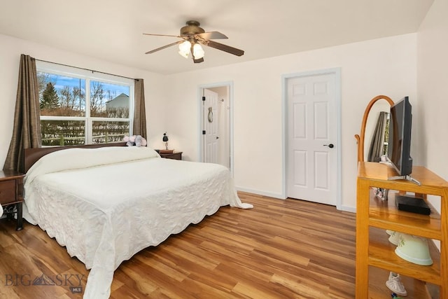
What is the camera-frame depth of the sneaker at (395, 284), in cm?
147.4
